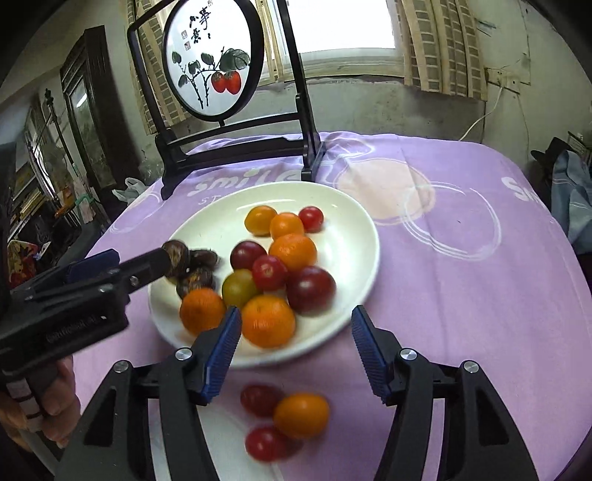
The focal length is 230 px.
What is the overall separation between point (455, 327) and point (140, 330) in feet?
1.088

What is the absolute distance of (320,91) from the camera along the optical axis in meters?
0.791

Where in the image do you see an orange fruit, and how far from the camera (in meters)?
(300, 414), 0.119 meters

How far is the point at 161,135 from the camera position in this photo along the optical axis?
40.7cm

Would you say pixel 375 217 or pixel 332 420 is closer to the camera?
pixel 332 420

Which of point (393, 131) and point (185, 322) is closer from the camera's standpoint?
point (185, 322)

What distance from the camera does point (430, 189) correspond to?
27.9cm

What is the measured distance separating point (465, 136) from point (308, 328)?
1.033 metres

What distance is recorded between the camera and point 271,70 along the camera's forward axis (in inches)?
29.39

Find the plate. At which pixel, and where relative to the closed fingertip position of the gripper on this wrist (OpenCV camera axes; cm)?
(352,236), offset (5.8, -5.3, 11.1)

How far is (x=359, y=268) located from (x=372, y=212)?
0.348ft

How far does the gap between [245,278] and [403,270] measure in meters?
0.151

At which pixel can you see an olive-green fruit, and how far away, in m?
[241,289], 0.186 m

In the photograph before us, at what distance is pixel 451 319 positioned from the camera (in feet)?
0.533

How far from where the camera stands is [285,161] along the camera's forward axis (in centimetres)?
42.2

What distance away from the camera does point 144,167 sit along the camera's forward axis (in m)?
1.241

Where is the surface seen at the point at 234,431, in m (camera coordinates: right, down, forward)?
(-0.050, 0.142, 0.134)

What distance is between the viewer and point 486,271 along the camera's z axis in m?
0.178

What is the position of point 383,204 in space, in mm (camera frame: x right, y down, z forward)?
(113, -63, 281)

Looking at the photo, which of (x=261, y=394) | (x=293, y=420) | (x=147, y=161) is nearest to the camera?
(x=293, y=420)

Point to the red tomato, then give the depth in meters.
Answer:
(269,271), 0.175 meters
